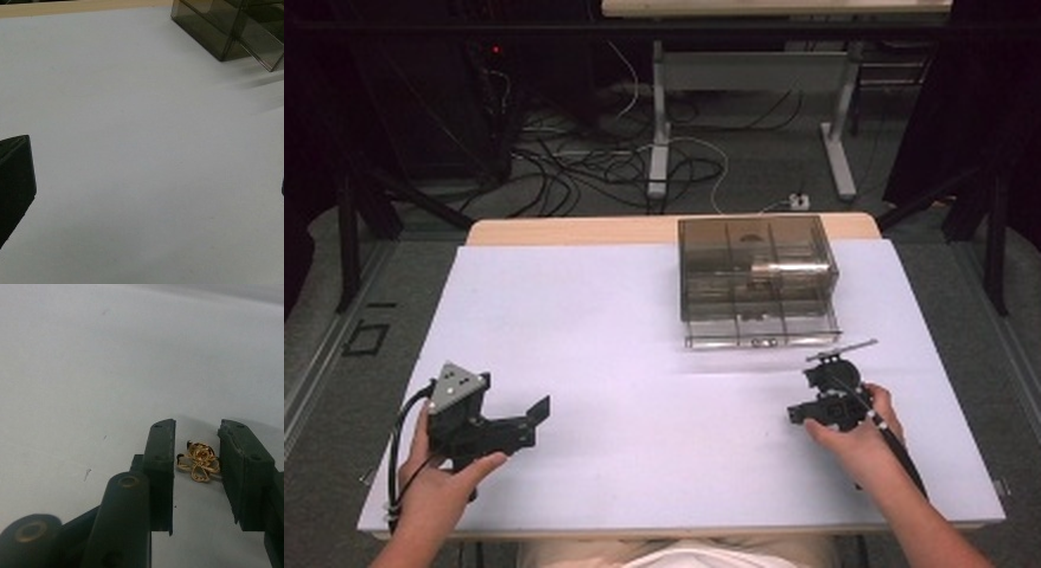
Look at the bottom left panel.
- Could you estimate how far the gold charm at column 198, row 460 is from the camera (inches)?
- Approx. 4.3 in
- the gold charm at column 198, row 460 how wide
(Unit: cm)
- Approx. 1.7 cm
